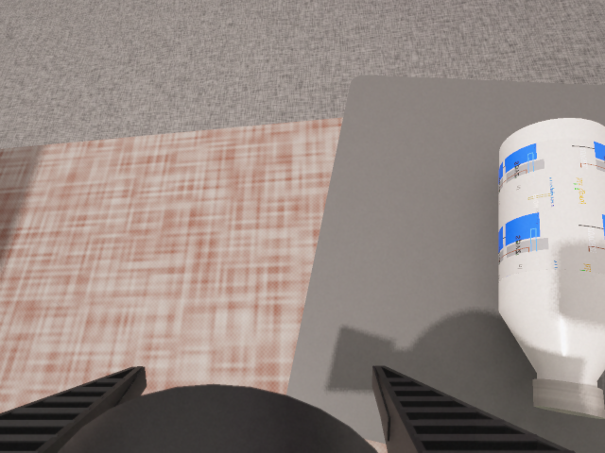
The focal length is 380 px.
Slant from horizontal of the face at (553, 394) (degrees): 46
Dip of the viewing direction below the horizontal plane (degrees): 64
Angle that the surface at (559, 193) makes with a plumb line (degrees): 71
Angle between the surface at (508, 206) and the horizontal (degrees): 75
